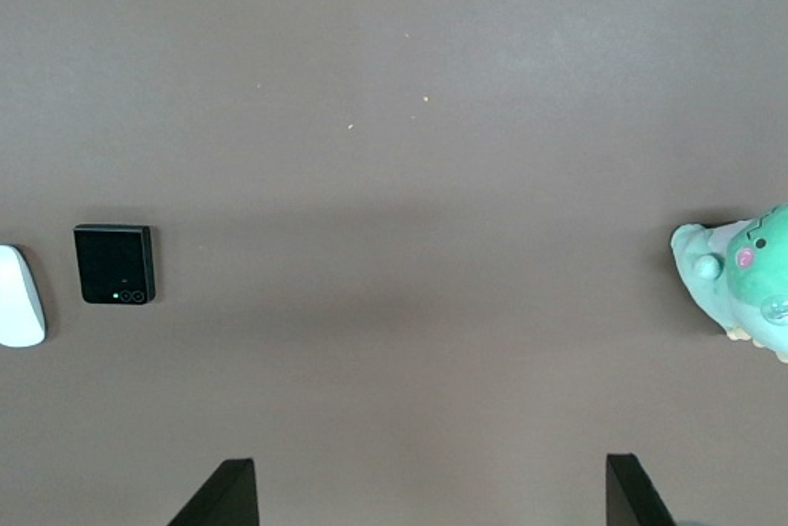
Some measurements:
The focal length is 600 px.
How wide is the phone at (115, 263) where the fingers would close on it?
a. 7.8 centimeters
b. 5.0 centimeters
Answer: a. 7.8 centimeters
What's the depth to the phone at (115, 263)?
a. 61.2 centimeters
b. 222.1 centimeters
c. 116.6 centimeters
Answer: a. 61.2 centimeters
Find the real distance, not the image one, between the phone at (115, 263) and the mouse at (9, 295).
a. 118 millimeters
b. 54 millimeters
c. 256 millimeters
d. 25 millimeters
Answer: a. 118 millimeters
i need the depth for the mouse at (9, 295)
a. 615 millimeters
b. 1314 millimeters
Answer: a. 615 millimeters
